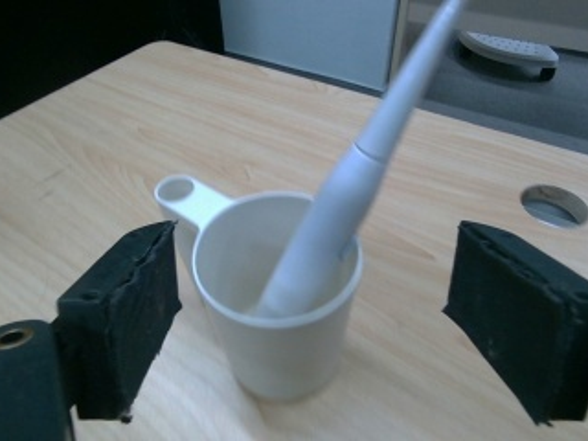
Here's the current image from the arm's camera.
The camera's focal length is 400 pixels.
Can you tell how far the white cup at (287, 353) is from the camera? roughly 183 mm
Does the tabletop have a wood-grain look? Yes, the tabletop has a light wood-grain look.
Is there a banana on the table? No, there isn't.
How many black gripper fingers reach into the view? Two black gripper fingers reach into the view.
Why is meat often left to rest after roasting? Resting lets the juices settle back through the meat, so fewer run out when it is cut.
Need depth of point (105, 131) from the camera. roughly 423 mm
